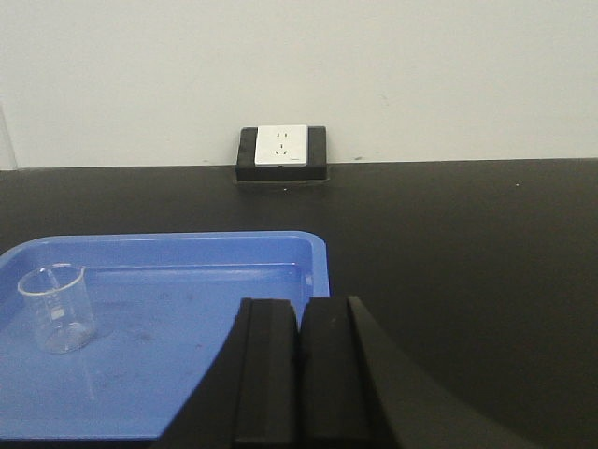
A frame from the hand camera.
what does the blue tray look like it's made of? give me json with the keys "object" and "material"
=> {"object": "blue tray", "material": "plastic"}
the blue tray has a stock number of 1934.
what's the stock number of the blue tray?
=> 1934
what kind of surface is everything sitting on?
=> a dark, flat tabletop
What's the camera depth reading for the bright blue plastic tray @ <169, 355>?
=> The camera is 38.0 centimetres from the bright blue plastic tray @ <169, 355>.
Is the spot at <420, 433> less than 3.7 centimetres out from the lens?
=> No
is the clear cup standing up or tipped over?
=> it's standing upright.
